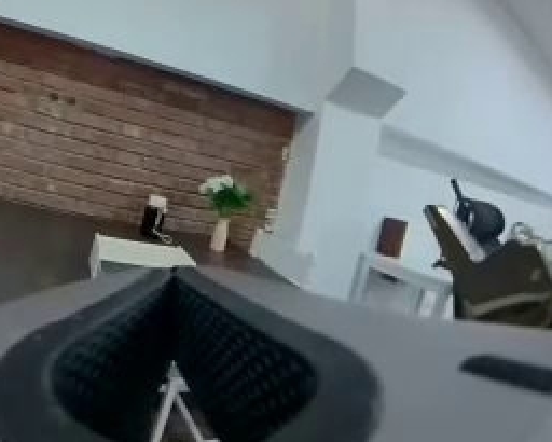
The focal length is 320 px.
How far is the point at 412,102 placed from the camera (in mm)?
1971

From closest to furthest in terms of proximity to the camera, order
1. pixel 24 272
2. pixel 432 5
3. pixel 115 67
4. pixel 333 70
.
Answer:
pixel 24 272, pixel 115 67, pixel 333 70, pixel 432 5

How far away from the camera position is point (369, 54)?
1362mm

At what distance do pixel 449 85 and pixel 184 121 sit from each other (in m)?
1.951

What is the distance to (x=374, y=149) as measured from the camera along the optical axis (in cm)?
170.6

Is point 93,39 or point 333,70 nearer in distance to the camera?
point 93,39

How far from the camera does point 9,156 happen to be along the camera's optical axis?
93.1cm

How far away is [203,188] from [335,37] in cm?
92.4

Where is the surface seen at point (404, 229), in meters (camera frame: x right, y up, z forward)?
(0.759, -0.073, 2.060)

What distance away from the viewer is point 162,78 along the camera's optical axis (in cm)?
118.9

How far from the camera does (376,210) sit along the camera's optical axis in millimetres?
2042

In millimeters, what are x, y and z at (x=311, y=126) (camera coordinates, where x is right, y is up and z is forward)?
(179, 431, 1528)

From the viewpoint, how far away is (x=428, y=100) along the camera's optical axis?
2068mm

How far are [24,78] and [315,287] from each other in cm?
159.0

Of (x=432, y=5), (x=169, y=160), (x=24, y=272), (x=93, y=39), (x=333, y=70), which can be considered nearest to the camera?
(x=24, y=272)

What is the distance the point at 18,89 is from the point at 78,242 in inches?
25.38

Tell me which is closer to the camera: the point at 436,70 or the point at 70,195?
the point at 70,195

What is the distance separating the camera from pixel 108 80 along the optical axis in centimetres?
106.6

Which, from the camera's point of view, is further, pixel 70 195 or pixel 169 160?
pixel 169 160

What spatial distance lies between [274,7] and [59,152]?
44.56 inches

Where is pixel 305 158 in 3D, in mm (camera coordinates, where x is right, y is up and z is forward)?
(141, 284, 1556)

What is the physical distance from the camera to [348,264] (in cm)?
177.7

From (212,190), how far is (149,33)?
2.147 ft
